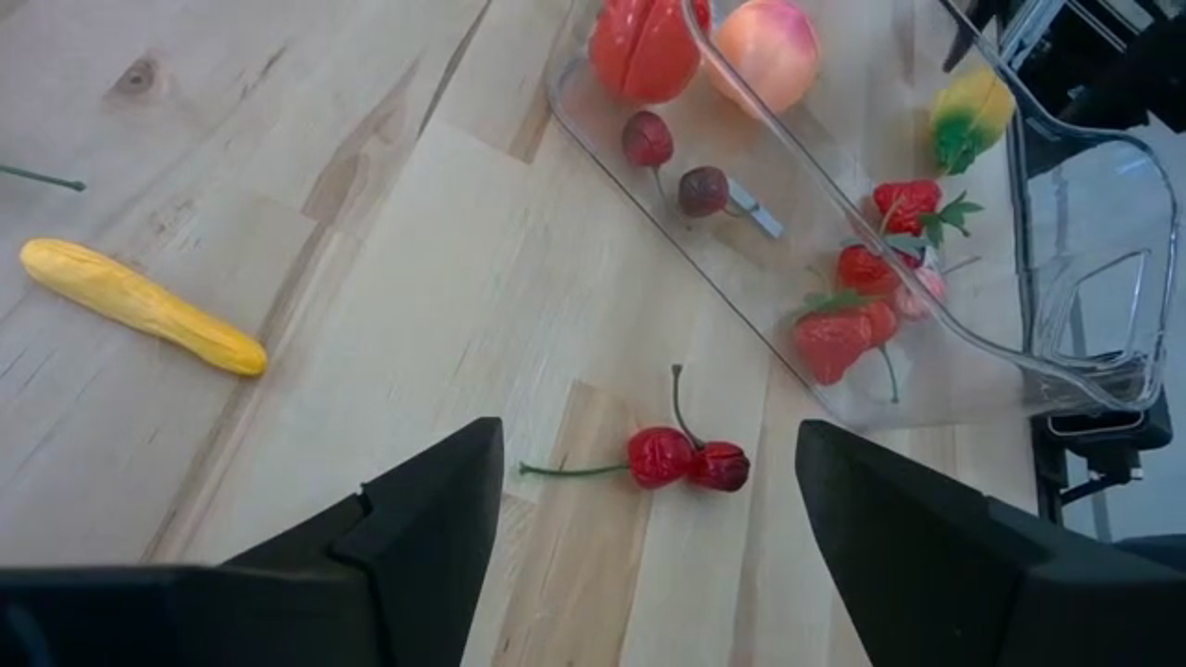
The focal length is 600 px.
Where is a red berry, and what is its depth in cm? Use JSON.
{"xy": [649, 147], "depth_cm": 26.2}
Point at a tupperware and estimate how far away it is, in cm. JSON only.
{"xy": [1040, 336], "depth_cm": 37.5}
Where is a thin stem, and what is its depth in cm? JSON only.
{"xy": [76, 186], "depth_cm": 17.7}
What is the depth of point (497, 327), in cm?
22.1
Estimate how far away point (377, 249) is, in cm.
21.1
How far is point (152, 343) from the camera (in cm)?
17.3
